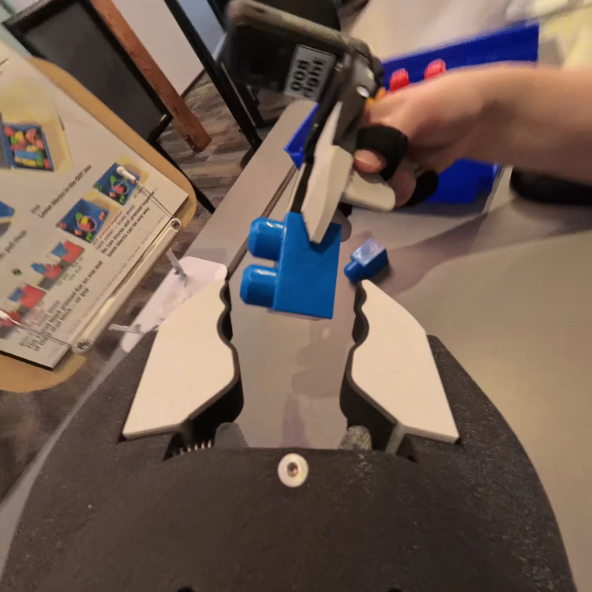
Looking at the point at 578,99 and the point at 135,264, the one further back is the point at 135,264.
Looking at the point at 18,428 and the point at 359,236, the one further back is the point at 18,428.
Looking at the point at 365,133 and the point at 285,442, the one further back is the point at 285,442.
